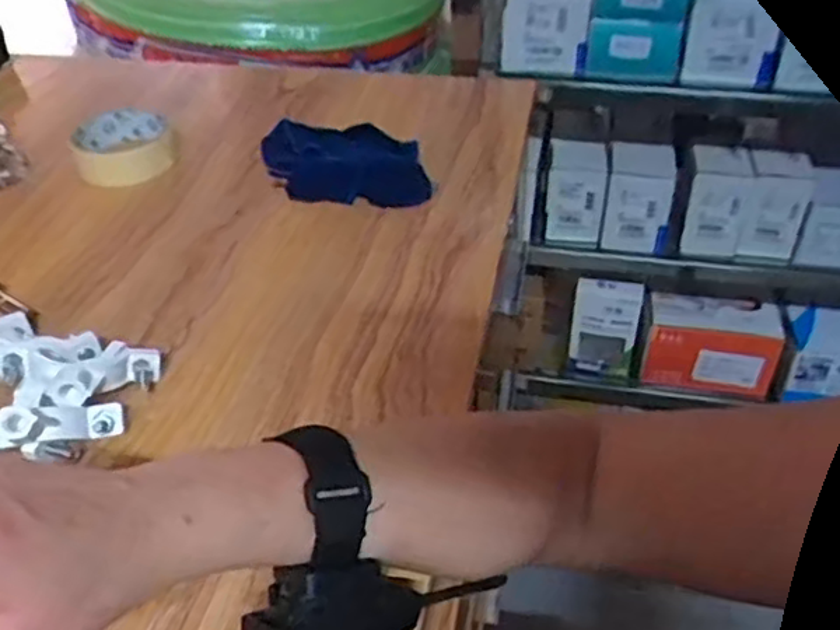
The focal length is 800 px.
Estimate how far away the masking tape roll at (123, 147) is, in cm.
68.5
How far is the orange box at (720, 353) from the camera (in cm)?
105.8
